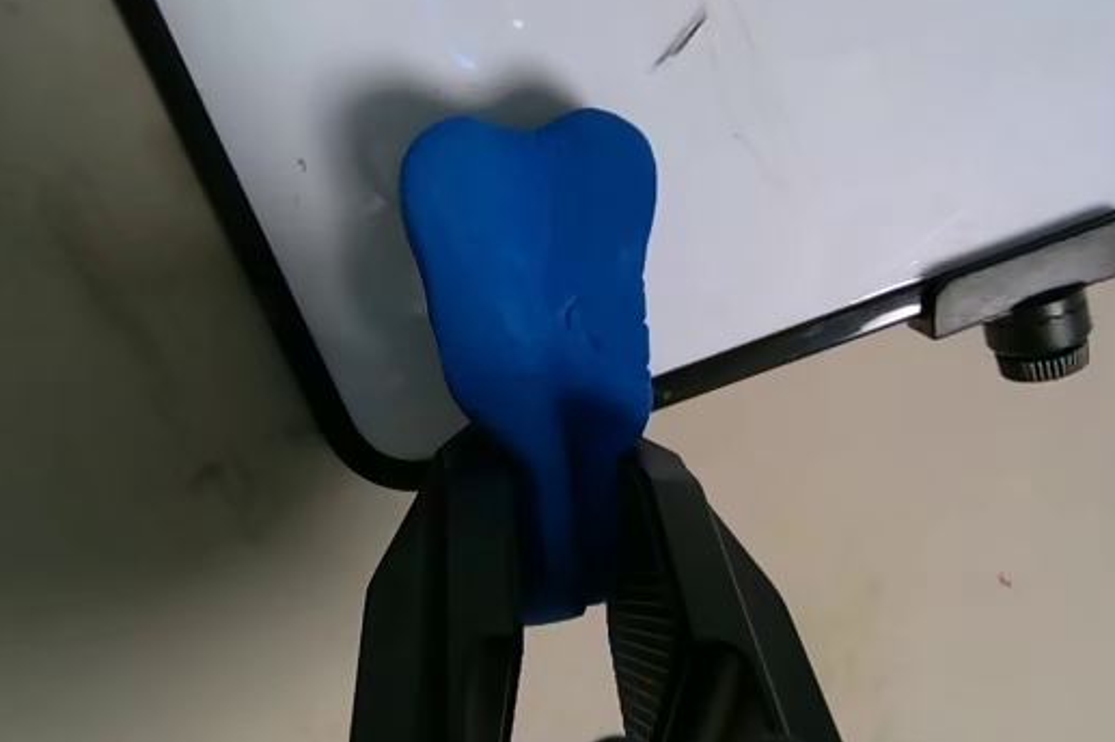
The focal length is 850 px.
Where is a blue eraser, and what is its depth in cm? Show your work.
Location: (527, 221)
Edge pixels: (443, 366), (648, 366)
Size in pixels = 648 - 443 = 205 px
True size ≈ 3.1 cm
Depth = focal length * true size / size in pixels = 850 * 3.1 / 205 = 12.9 cm
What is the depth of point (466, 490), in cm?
10.8
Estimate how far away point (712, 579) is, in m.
0.101
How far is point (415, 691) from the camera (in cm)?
7.9
